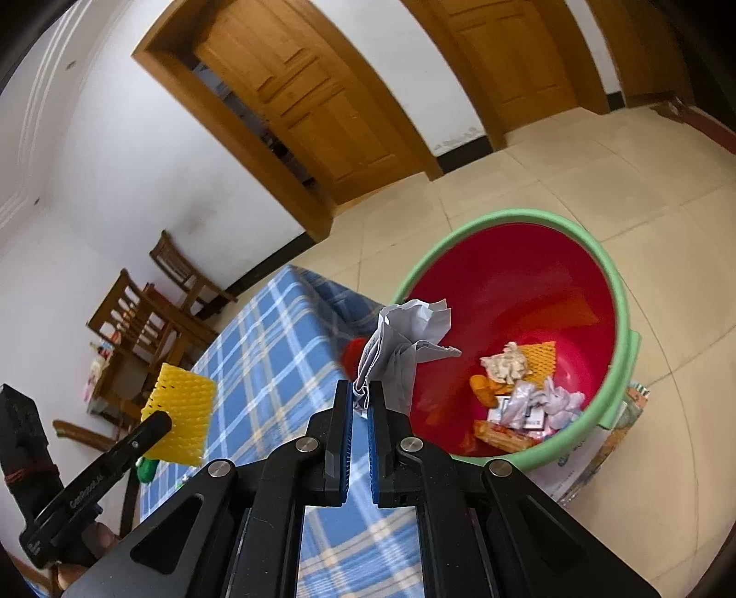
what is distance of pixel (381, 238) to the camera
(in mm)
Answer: 1485
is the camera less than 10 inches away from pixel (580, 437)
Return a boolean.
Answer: True
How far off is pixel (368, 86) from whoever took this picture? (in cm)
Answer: 116.1
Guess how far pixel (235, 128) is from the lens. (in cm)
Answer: 138.0
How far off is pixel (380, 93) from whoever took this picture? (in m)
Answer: 1.177
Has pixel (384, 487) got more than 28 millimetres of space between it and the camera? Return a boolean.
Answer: True
